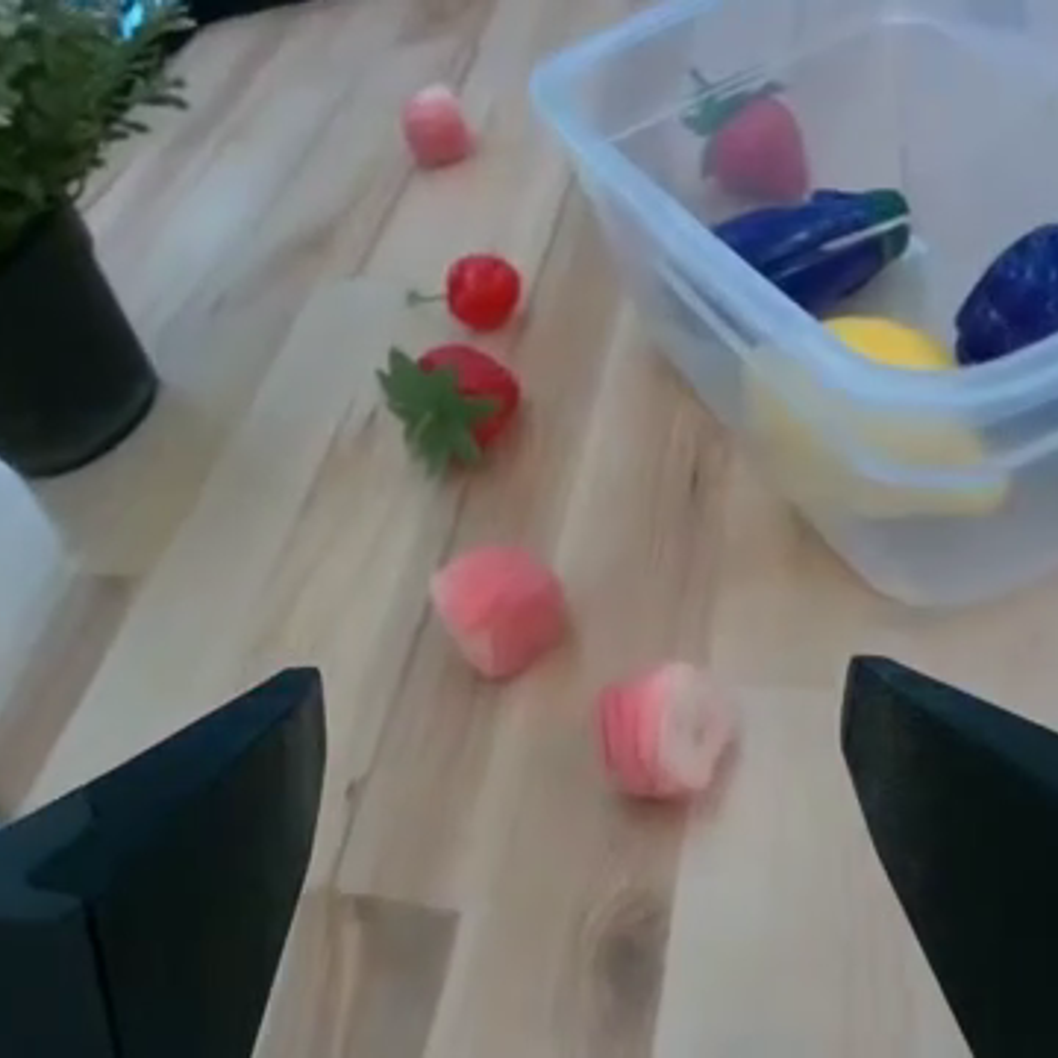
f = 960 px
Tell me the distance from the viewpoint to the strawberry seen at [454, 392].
10.7 inches.

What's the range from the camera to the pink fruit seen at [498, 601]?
8.9 inches.

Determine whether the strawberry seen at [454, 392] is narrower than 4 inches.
Yes.

